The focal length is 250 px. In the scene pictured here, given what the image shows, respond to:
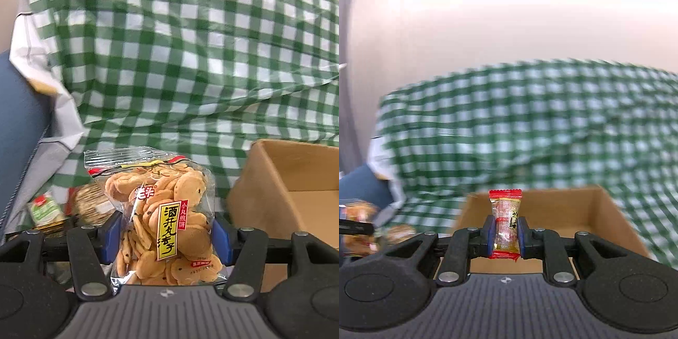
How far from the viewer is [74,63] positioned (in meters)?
0.426

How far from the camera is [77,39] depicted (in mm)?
407

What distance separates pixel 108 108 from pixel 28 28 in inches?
9.60

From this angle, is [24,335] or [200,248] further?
[200,248]

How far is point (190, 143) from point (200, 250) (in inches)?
14.98

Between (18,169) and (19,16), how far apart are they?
28.4 centimetres

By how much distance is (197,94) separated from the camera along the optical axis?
50.4 centimetres

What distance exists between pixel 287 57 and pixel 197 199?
0.530 metres

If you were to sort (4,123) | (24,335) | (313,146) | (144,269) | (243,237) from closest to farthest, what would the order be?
(24,335)
(243,237)
(144,269)
(4,123)
(313,146)

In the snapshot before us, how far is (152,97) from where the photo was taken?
1.662ft

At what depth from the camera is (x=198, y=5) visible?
0.440m

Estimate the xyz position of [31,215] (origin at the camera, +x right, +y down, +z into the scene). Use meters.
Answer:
(-0.183, 0.063, 0.291)

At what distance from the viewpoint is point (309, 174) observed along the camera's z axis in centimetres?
39.1

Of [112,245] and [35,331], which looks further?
[112,245]

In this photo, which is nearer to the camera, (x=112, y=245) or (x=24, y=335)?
(x=24, y=335)

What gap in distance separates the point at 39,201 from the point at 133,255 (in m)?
0.228

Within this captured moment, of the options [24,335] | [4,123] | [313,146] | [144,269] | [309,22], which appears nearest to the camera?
[24,335]

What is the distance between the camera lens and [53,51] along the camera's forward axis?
38.0cm

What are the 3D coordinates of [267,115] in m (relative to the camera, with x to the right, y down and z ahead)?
(0.237, -0.128, 0.561)

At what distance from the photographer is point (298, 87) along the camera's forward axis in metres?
0.509

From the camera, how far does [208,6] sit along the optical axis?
0.443 metres

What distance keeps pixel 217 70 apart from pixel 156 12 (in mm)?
179

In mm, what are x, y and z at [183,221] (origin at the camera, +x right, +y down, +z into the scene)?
(8, 30, 139)
